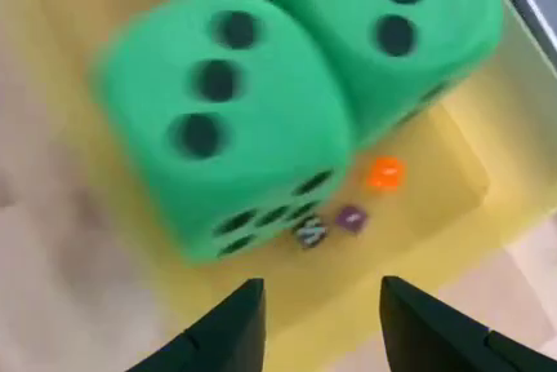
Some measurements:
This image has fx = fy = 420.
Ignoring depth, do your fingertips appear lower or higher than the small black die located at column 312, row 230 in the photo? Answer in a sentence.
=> In the photo, the fingertips appear lower than the small black die located at column 312, row 230.
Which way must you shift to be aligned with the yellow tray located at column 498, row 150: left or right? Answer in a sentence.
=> For alignment with the yellow tray located at column 498, row 150, the direction of travel is right.
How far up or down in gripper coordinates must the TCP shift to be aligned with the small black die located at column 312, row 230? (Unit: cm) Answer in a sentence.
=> For the arm to point straight at the small black die located at column 312, row 230, its up/down shift in gripper coordinates is 2.3 centimeters down.
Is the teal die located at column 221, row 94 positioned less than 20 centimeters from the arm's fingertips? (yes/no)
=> Yes.
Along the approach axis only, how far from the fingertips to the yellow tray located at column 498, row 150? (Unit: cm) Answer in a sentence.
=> Along the tool axis, the yellow tray located at column 498, row 150 sits beyond the tool tip by 14.5 centimeters.
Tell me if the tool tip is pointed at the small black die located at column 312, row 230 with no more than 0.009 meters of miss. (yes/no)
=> No.
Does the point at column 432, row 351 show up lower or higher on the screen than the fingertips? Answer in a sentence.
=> In the image, the point at column 432, row 351 appears lower than the fingertips.
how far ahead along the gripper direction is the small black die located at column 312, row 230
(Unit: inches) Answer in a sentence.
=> The axial distance from the jaws to the small black die located at column 312, row 230 is 4.5 inches.
